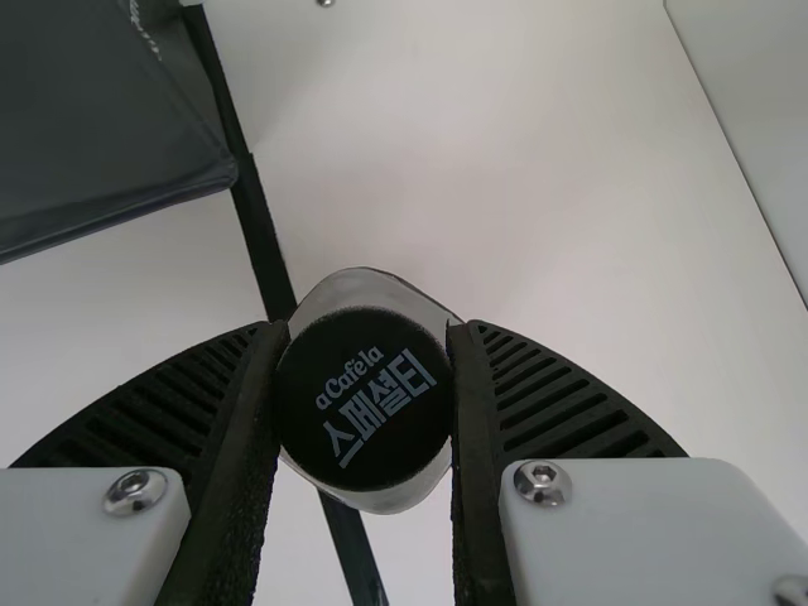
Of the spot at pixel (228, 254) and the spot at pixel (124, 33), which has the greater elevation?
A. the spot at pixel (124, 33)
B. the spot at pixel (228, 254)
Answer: A.
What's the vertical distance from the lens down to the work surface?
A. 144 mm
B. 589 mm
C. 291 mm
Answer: C.
